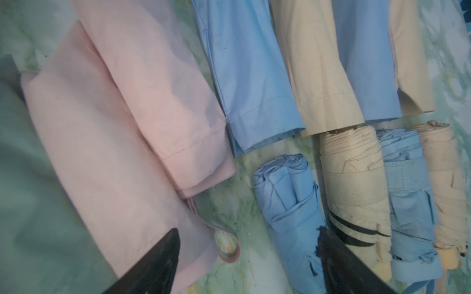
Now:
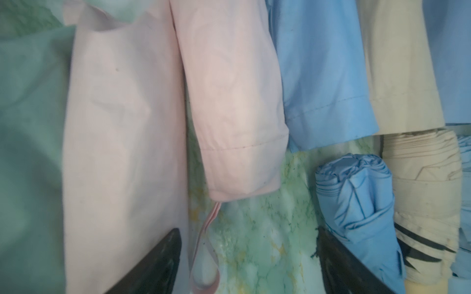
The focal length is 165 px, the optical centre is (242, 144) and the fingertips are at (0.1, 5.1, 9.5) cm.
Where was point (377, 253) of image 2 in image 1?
[302, 242]
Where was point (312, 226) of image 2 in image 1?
[258, 224]
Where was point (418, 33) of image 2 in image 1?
[327, 46]
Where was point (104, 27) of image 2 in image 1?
[34, 75]
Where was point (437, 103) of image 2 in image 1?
[351, 104]
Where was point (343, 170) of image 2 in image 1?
[268, 170]
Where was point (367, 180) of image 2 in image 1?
[287, 177]
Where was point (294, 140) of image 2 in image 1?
[237, 142]
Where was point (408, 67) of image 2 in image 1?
[321, 75]
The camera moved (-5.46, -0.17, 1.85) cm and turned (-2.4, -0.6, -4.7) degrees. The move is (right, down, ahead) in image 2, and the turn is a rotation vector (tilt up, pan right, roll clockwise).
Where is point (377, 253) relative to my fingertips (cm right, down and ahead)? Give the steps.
In image 1: (302, 242)
Lens distortion: small
With the camera's turn undone = (302, 242) rotated by (2.4, 0.6, 4.7) degrees = (295, 238)
Parallax in x = 295 - 377 = -82 px
Pixels from centre = 295 - 242 = 53 px
Depth = (focal length * move right - pixels from centre * move ahead) / parallax = (165 * (-5.46) - 53 * 1.85) / (-82) = (-900.9 - 98.05) / (-82) = -998.95 / (-82) = 12.2 cm
Right of the camera ≈ 9.9 cm
Down from the camera ≈ 7.6 cm
From the fingertips = (right, down, depth) - fingertips = (9.9, 7.6, 12.2) - (0.1, 5.1, 9.5) = (9.8, 2.5, 2.7) cm
Between the fingers? no
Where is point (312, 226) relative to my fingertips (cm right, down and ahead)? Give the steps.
In image 1: (258, 224)
Lens distortion: small
With the camera's turn undone = (258, 224) rotated by (2.4, 0.6, 4.7) degrees = (253, 217)
Parallax in x = 253 - 312 = -59 px
Pixels from centre = 253 - 242 = 11 px
Depth = (focal length * move right - pixels from centre * move ahead) / parallax = (165 * (-5.46) - 11 * 1.85) / (-59) = (-900.9 - 20.35) / (-59) = -921.25 / (-59) = 15.6 cm
Right of the camera ≈ 6.6 cm
Down from the camera ≈ 7.3 cm
From the fingertips = (right, down, depth) - fingertips = (6.6, 7.3, 15.6) - (0.1, 5.1, 9.5) = (6.5, 2.2, 6.1) cm
Between the fingers? no
